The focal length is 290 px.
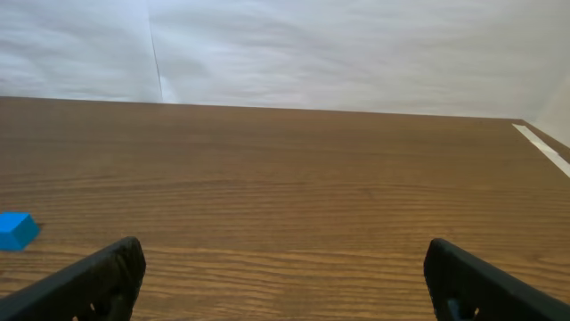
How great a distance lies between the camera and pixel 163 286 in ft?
0.89

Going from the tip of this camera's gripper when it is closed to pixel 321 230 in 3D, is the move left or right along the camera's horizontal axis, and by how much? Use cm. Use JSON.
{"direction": "right", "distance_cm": 4.4}

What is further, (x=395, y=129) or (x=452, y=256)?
(x=395, y=129)

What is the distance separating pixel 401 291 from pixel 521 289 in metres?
0.25

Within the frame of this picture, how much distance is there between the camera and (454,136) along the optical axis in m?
0.57

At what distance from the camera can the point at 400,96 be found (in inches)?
24.63

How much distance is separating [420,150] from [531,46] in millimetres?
323

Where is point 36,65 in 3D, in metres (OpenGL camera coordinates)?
(-0.491, 0.195, -0.576)

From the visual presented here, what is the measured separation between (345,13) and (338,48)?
61mm

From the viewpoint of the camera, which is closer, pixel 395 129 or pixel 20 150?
pixel 20 150

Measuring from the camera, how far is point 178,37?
1.808 ft

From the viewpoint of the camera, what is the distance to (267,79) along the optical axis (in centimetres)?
60.0

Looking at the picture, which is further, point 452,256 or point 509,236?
point 509,236

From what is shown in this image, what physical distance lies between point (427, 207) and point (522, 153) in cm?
29.2

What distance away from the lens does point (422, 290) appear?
28.6 cm

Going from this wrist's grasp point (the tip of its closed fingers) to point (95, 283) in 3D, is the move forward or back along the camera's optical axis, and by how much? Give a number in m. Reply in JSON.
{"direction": "back", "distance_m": 0.024}

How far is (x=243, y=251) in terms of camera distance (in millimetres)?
312

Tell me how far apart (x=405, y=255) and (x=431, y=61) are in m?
0.43

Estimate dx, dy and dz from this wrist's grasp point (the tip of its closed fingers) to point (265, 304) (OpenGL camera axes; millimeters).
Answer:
(-16, -97, -164)

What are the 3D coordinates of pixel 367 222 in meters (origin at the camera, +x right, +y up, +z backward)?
(0.103, -0.073, -0.360)

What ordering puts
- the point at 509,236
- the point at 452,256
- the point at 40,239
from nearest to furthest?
the point at 452,256 → the point at 40,239 → the point at 509,236

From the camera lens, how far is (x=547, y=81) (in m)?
0.62

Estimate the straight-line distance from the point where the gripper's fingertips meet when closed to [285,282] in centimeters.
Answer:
20.3

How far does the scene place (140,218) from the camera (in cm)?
34.3

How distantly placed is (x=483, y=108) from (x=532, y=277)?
45.8 centimetres

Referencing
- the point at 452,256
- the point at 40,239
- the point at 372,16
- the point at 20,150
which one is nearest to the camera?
the point at 452,256

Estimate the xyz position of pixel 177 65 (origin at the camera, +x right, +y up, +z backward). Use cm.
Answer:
(-21.2, 19.6, -58.1)
